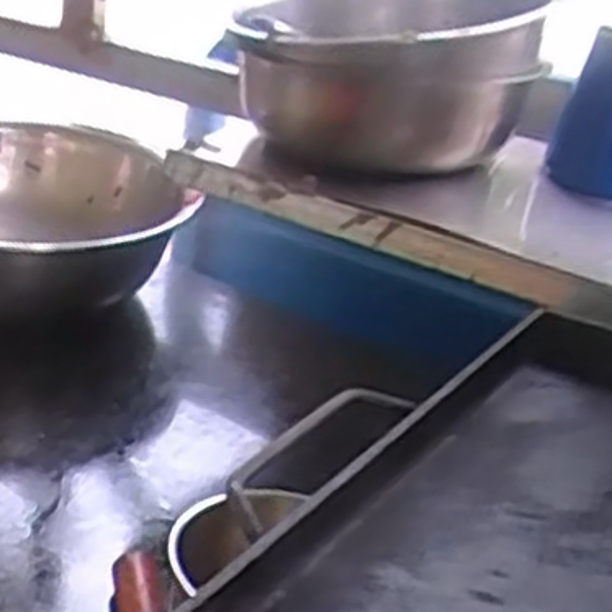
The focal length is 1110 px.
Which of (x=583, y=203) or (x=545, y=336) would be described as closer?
(x=545, y=336)

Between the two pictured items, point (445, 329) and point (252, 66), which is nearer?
point (252, 66)

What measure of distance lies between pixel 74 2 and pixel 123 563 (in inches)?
27.49

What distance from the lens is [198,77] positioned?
112.8 cm

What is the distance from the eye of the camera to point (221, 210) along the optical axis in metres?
1.255

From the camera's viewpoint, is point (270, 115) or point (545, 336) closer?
point (545, 336)

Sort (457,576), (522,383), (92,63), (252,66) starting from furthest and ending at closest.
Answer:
1. (92,63)
2. (252,66)
3. (522,383)
4. (457,576)

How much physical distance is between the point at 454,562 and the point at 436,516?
35 mm

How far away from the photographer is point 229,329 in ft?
3.603

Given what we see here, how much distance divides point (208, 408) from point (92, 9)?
0.475 metres

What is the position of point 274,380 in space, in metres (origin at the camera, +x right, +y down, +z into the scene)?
(-0.031, 0.071, 1.060)

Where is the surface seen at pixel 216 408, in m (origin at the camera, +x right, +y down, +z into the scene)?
(-0.077, 0.088, 0.954)

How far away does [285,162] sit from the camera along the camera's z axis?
2.931ft

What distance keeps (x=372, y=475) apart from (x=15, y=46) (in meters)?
0.885

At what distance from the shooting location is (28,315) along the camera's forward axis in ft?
3.134

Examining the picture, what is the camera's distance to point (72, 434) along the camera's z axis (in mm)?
897

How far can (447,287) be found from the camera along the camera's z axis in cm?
121.5

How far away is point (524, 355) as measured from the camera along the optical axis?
0.687 metres

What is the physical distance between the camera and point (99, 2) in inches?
46.11

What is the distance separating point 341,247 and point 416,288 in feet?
0.308

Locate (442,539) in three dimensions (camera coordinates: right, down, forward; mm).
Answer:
(63, 108, 517)

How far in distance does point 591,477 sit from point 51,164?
73.7 cm

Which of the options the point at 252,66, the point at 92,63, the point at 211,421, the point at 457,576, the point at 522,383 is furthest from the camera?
the point at 92,63
